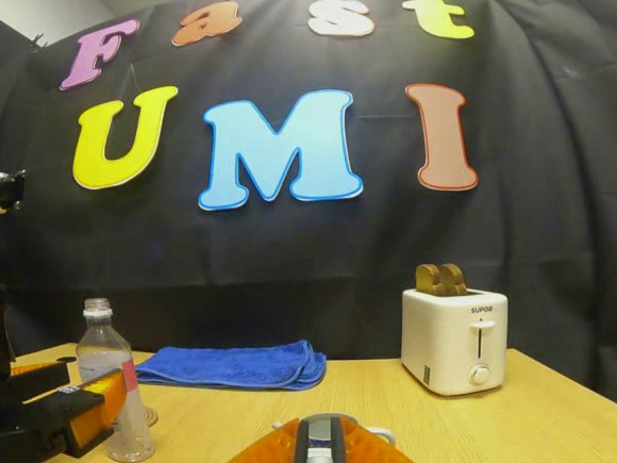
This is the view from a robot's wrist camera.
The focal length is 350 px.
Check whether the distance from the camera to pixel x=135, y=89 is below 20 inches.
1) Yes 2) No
2)
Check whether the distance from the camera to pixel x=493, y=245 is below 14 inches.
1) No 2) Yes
1)
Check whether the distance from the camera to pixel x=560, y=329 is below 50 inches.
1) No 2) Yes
2)
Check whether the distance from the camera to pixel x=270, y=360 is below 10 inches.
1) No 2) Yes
1)
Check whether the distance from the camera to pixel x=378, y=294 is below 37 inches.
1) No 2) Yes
2)
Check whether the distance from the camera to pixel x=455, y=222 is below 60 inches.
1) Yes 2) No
1)
